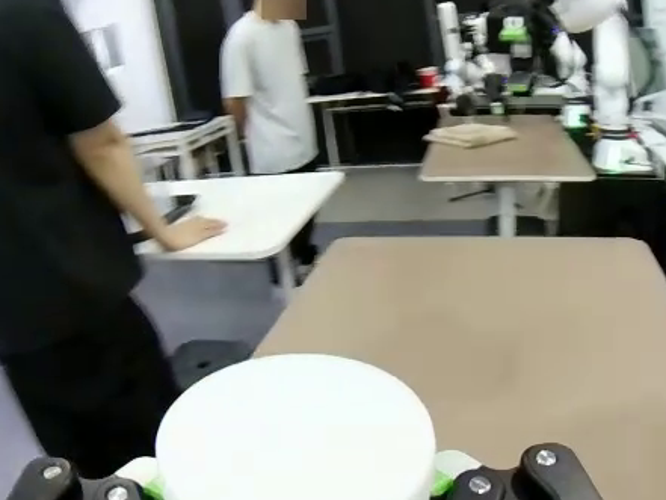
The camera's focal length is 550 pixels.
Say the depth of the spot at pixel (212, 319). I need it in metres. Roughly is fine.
Approx. 2.75 m
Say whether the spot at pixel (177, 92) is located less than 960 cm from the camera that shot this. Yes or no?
Yes
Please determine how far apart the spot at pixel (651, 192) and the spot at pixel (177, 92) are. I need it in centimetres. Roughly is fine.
Approx. 520 cm
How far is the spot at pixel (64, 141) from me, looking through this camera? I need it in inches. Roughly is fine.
Approx. 34 in
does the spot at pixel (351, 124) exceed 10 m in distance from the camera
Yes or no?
No
